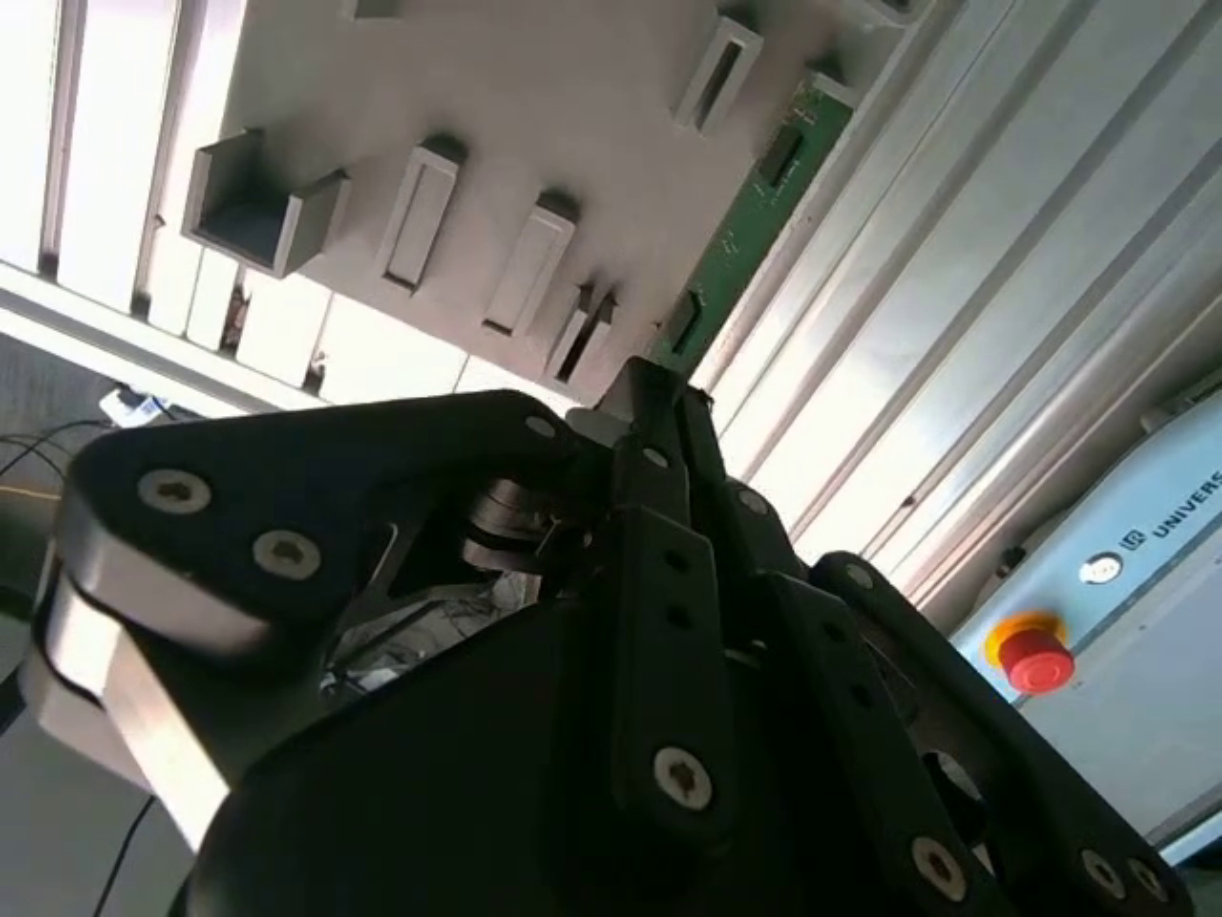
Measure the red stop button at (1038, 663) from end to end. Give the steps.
True span ≈ 3.0 cm
Edges: (1022, 631), (1052, 691)
Span in pixels = √((1052 - 1022)² + (691 - 631)²) = 67 px
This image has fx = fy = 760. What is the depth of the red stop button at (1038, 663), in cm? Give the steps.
Distance = focal length · true span / span in pixels = 760 · 3.0 / 67 = 34.0 cm
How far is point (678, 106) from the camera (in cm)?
27.1
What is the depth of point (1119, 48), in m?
0.26
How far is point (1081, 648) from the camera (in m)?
0.36
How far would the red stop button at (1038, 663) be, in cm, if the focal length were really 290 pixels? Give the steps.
Distance = focal length · true span / span in pixels = 290 · 3.0 / 67 = 13.0 cm
